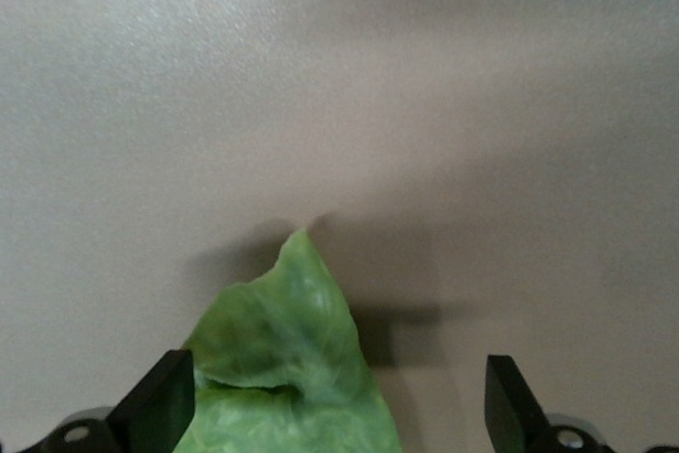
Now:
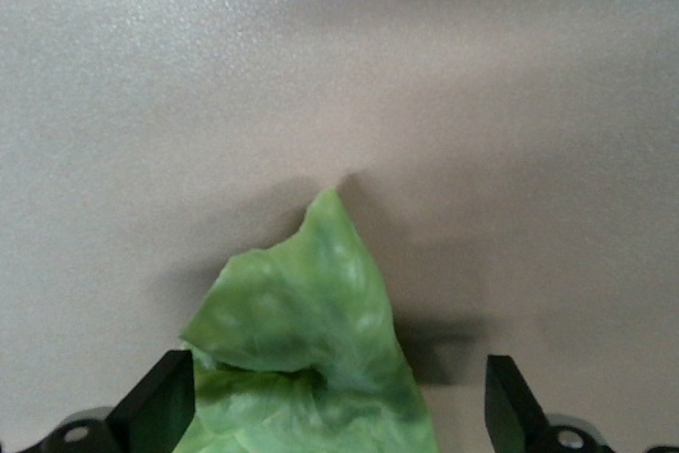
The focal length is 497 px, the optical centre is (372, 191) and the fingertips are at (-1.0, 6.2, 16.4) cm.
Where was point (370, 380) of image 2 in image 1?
[340, 392]
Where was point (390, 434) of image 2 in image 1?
[360, 441]
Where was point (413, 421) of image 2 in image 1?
[380, 429]
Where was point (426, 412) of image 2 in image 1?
[391, 421]
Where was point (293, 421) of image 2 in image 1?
[274, 432]
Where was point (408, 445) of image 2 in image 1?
[376, 451]
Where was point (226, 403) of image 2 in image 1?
[216, 417]
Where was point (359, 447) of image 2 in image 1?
out of view
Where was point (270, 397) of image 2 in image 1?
[254, 410]
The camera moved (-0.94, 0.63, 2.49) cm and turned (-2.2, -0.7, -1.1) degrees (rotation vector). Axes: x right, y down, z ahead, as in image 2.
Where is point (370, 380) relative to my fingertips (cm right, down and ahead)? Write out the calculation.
In image 1: (340, 392)
Lens distortion: small
Corrected for the turn = (340, 392) rotated by (2.2, 0.7, 1.1) degrees = (343, 369)
Disparity in x = 343 − 370 = -27 px
Pixels from centre = 343 − 372 = -29 px
Depth = (focal length × move right − pixels from centre × move ahead) ÷ disparity = (497 × (-0.94) − (-29) × 2.49) ÷ (-27) = (-467.18 − (-72.21)) ÷ (-27) = -394.97 ÷ (-27) = 14.6 cm
Right of the camera = (x − centre x) × depth ÷ focal length = (370 − 372) × 14.6 ÷ 497 = -0.1 cm
Down from the camera = (y − centre y) × depth ÷ focal length = (380 − 191) × 14.6 ÷ 497 = 5.6 cm
Offset = (right, down, depth) − fingertips = (-0.1, 5.6, 14.6) − (-1.0, 6.2, 16.4) = (0.9, -0.6, -1.8) cm
Would closing now pinch that exact spot? yes
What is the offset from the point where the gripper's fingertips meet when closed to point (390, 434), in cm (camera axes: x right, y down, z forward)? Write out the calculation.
In image 1: (360, 441)
Lens distortion: small
Corrected for the turn = (360, 441) rotated by (2.2, 0.7, 1.1) degrees = (362, 417)
Disparity in x = 362 − 390 = -28 px
Pixels from centre = 362 − 372 = -10 px
Depth = (focal length × move right − pixels from centre × move ahead) ÷ disparity = (497 × (-0.94) − (-10) × 2.49) ÷ (-28) = (-467.18 − (-24.9)) ÷ (-28) = -442.28 ÷ (-28) = 15.8 cm
Right of the camera = (x − centre x) × depth ÷ focal length = (390 − 372) × 15.8 ÷ 497 = 0.6 cm
Down from the camera = (y − centre y) × depth ÷ focal length = (434 − 191) × 15.8 ÷ 497 = 7.7 cm
Offset = (right, down, depth) − fingertips = (0.6, 7.7, 15.8) − (-1.0, 6.2, 16.4) = (1.6, 1.5, -0.6) cm
Would closing now pinch that exact spot? maybe
